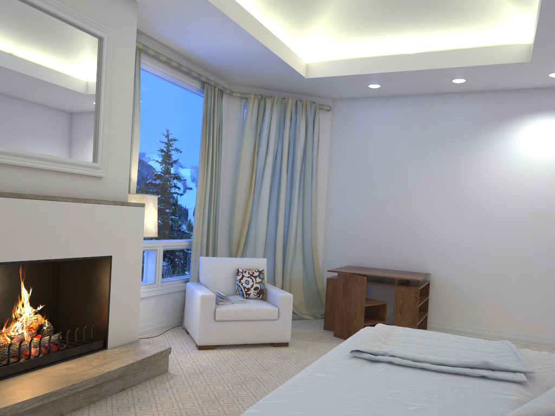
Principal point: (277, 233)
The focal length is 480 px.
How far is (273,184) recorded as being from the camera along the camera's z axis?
5.30 metres

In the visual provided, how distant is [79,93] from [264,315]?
2.15 m

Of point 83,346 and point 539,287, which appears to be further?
point 539,287

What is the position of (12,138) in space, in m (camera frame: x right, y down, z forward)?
(-1.39, -0.50, 2.51)

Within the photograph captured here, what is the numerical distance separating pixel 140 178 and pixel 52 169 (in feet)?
4.55

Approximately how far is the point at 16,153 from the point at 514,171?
4.35 meters

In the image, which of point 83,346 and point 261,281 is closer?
point 83,346

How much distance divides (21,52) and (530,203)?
4450mm

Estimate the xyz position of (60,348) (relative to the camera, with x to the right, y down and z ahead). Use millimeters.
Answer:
(-1309, 693, 2895)

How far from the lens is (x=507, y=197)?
479 centimetres

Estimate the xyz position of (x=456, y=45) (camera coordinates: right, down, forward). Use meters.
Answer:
(1.60, -1.69, 4.30)

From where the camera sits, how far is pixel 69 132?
2.83 m

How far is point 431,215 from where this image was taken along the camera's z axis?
510cm

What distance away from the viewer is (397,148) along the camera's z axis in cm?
524

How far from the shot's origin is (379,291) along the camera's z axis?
17.5ft

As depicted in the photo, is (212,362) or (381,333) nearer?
(381,333)

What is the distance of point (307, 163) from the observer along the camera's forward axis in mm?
5355

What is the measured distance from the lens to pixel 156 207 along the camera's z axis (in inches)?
144

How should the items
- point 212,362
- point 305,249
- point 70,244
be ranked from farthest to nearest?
point 305,249 > point 212,362 > point 70,244

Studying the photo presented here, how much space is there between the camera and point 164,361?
321 centimetres

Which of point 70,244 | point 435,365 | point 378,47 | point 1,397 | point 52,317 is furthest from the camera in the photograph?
point 378,47

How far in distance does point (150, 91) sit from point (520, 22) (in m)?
3.14

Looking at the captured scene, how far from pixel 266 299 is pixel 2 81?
266 cm
